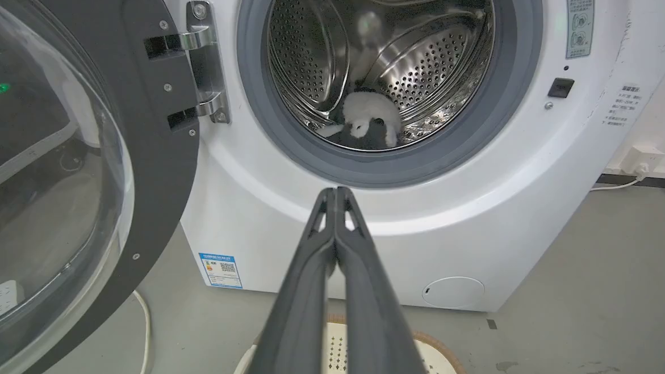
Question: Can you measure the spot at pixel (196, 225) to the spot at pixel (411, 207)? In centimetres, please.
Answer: 35.5cm

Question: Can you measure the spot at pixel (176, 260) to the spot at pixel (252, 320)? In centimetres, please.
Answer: 24.5cm

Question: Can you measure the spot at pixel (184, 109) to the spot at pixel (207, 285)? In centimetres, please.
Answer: 45.7cm

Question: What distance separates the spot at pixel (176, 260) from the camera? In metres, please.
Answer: 0.658m

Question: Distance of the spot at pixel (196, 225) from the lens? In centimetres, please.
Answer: 47.1cm

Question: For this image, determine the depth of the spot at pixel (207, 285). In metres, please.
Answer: 0.618m

